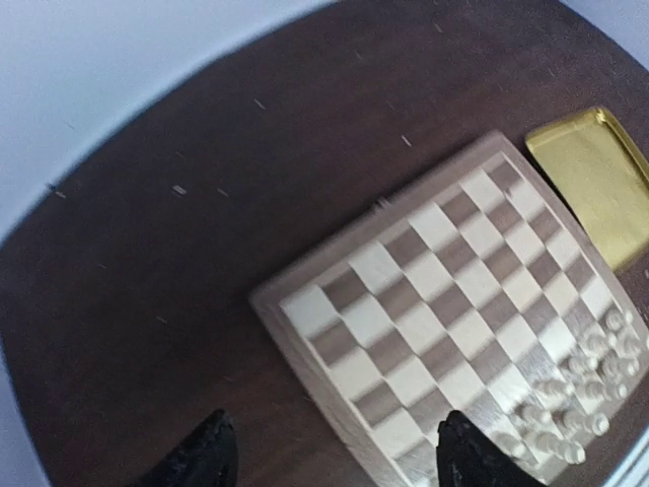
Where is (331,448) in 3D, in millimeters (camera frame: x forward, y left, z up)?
(258, 2, -165)

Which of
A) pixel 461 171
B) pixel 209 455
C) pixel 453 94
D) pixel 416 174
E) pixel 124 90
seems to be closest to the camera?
pixel 209 455

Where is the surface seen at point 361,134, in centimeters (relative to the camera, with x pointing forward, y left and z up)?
(35.0, -3.0, 12.8)

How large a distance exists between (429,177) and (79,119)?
18.38 inches

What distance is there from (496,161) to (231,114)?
0.991ft

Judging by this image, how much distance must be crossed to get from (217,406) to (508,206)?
31.9 cm

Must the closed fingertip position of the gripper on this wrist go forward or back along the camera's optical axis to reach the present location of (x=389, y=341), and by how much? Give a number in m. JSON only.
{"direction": "forward", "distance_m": 0.163}

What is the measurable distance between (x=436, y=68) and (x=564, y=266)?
282 millimetres

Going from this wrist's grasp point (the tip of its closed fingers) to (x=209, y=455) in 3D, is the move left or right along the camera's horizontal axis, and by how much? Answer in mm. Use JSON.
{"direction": "left", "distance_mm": 33}

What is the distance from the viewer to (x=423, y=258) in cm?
27.3

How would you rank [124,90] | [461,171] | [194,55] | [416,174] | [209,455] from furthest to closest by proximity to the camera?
1. [194,55]
2. [124,90]
3. [416,174]
4. [461,171]
5. [209,455]

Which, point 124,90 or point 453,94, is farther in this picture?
point 124,90

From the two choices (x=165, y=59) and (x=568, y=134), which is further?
(x=165, y=59)

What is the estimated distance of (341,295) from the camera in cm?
26.9

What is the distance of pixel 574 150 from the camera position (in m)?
0.323

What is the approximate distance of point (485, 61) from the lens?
37.6 centimetres

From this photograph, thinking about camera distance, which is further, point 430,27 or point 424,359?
point 430,27

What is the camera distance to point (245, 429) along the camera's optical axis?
10.55 inches

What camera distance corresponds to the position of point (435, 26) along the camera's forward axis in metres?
0.404

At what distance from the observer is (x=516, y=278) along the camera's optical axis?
0.859 feet

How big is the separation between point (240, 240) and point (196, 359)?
122 millimetres

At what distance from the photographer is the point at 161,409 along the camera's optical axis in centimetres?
27.8

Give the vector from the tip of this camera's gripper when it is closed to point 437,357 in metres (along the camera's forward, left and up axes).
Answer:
(0.156, -0.080, -0.028)

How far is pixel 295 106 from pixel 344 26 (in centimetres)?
17.0

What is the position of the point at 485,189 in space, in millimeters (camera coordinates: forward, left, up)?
(286, -138, 58)

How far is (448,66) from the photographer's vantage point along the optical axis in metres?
0.376

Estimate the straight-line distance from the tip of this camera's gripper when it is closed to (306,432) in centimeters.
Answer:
19.9
